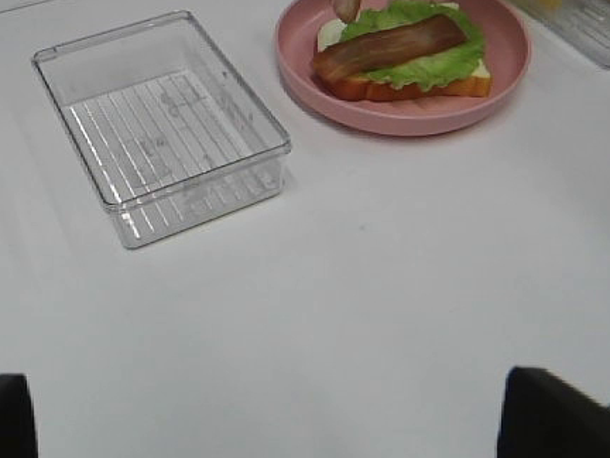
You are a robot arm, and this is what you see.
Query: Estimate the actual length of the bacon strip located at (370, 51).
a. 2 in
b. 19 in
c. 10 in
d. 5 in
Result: d
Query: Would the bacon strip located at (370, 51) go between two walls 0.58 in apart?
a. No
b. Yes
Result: a
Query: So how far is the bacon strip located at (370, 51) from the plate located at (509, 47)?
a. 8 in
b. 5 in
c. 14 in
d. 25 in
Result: b
